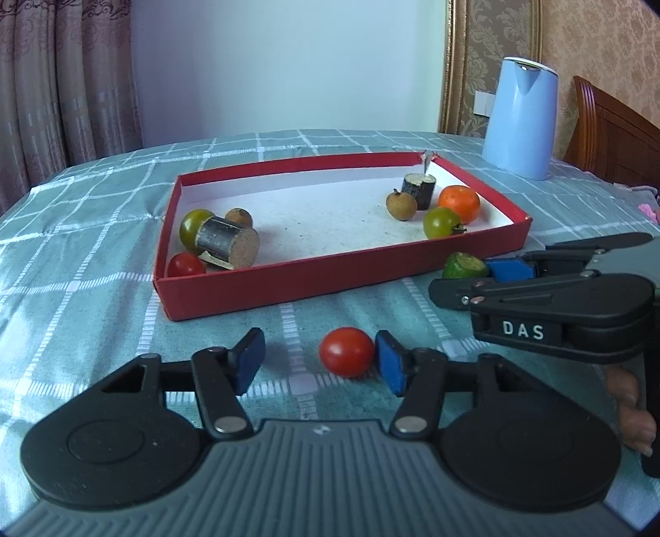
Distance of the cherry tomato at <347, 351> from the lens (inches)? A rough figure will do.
Around 6 inches.
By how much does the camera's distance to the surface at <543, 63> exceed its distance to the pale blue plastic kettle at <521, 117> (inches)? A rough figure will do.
The surface at <543, 63> is farther by 13 inches.
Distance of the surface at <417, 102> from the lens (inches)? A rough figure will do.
That's 40 inches.
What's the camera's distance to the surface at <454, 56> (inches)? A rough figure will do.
Its depth is about 31 inches.
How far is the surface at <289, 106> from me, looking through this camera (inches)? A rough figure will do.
About 41 inches from the camera.
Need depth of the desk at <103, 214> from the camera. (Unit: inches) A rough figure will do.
Approximately 12 inches.
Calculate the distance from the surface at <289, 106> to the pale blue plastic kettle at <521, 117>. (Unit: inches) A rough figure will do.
Approximately 33 inches.
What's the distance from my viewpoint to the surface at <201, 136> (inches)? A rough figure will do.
Depth: 44 inches.
